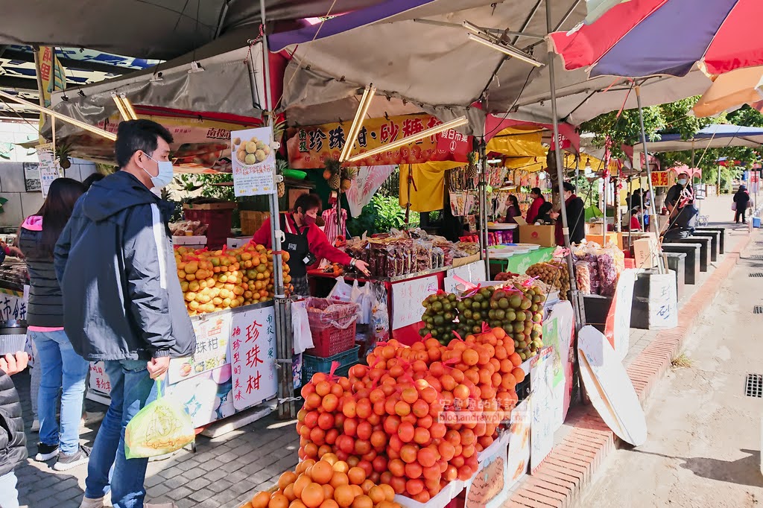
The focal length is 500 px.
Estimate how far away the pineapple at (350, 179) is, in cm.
860.9
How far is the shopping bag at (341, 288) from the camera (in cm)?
565.6
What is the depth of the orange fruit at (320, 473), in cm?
198.4
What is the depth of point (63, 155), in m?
6.418
